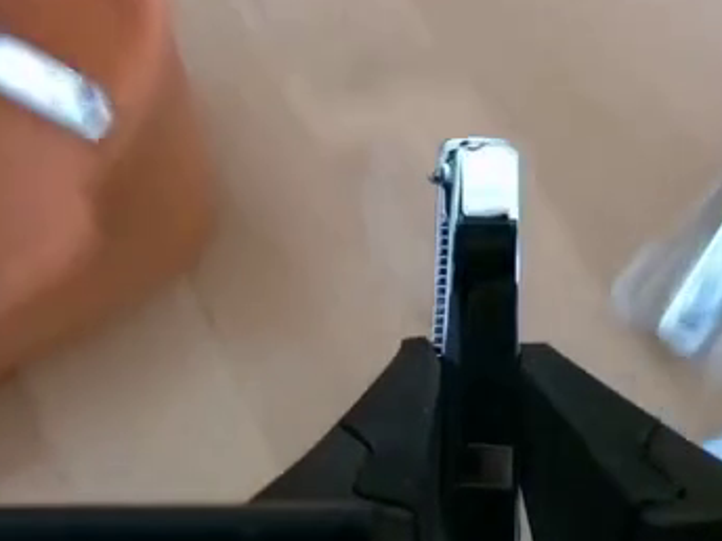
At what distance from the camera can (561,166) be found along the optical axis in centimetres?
19.0

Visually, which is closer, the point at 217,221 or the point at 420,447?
the point at 420,447

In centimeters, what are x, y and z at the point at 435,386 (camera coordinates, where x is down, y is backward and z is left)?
(1.5, -8.6, -1.0)

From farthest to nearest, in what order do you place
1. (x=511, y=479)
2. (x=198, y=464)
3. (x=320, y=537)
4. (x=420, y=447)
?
(x=198, y=464) → (x=511, y=479) → (x=420, y=447) → (x=320, y=537)

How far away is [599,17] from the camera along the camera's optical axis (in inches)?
8.09

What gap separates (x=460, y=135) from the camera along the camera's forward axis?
195 millimetres

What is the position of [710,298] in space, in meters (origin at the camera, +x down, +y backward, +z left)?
(0.007, -0.172, -0.091)

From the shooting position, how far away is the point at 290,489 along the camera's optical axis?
0.203 ft

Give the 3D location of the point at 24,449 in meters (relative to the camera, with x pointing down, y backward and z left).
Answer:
(0.044, -0.173, 0.083)

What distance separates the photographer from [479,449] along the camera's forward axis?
93mm

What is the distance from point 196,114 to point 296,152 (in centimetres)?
3.3

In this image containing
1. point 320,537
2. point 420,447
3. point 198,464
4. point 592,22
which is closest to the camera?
point 320,537

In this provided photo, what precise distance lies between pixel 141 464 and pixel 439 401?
111 millimetres

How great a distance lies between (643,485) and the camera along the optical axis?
0.06 metres

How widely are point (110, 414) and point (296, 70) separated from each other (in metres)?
0.11

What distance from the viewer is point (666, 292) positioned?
0.17 metres

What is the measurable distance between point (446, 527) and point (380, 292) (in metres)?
0.09

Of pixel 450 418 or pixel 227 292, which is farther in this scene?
pixel 227 292

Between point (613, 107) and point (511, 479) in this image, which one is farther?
point (613, 107)

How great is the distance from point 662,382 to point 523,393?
0.313 feet

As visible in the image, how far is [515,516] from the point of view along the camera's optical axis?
0.303 ft

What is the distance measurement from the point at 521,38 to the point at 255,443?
5.55 inches

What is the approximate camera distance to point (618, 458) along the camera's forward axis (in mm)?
66
